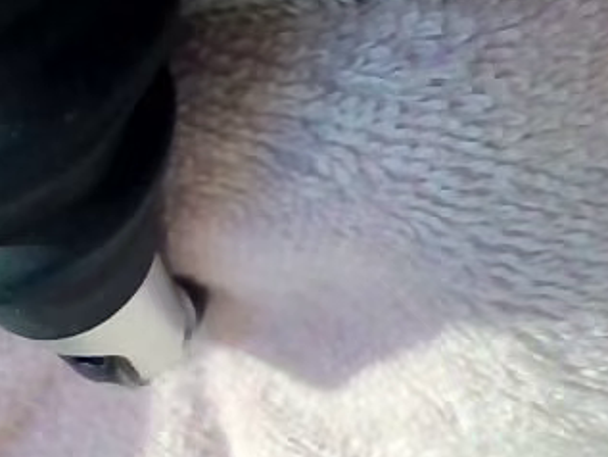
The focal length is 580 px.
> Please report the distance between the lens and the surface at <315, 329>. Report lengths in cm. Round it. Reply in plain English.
Along the camera's viewing axis, the surface at <315, 329> is 10 cm out.
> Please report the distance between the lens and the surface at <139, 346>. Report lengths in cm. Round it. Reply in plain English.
Along the camera's viewing axis, the surface at <139, 346> is 8 cm out.
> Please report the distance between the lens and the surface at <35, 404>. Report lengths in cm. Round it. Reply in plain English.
Along the camera's viewing axis, the surface at <35, 404> is 10 cm out.
